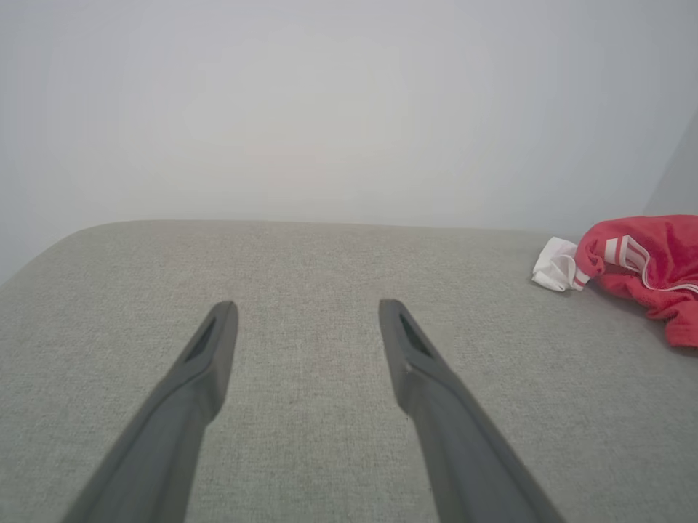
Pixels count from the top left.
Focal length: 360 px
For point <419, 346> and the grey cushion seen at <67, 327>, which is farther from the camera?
grey cushion seen at <67, 327>
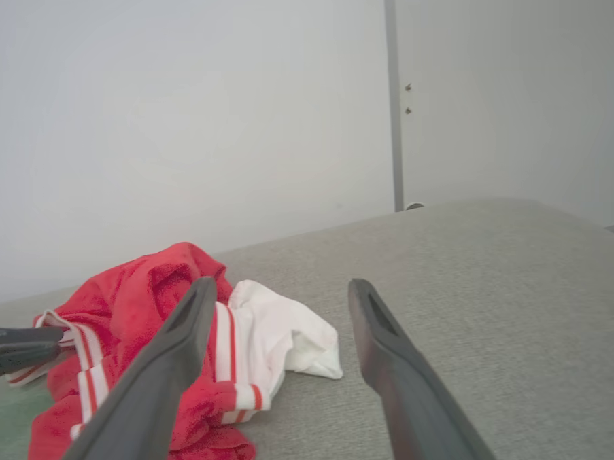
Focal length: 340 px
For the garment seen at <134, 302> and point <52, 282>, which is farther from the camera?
point <52, 282>
